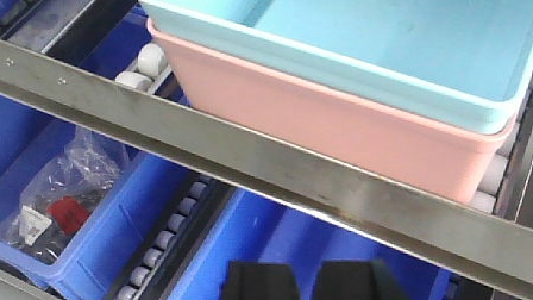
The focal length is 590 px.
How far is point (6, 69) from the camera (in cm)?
50.0
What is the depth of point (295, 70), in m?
0.34
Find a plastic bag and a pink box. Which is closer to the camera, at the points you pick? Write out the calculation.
Plastic bag: pixel (60, 198), depth ≈ 95.3 cm
Pink box: pixel (436, 156), depth ≈ 34.6 cm
Compare the depths: 34.6 < 95.3
Closer to the camera: pink box
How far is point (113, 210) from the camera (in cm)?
78.7
